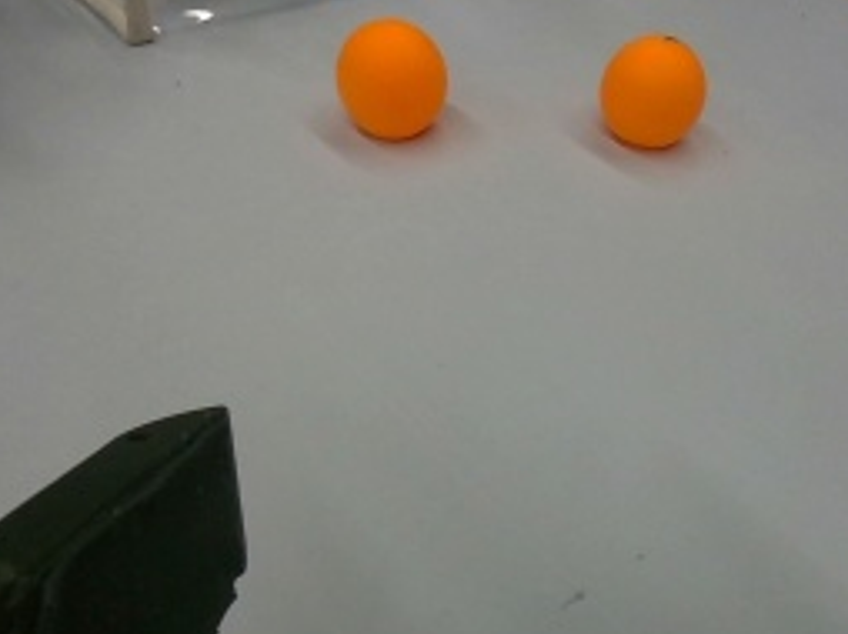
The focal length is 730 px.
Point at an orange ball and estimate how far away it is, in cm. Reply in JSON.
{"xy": [392, 71], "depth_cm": 24.6}
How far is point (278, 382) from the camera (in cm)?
19.0
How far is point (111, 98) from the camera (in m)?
0.269
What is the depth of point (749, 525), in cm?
17.7
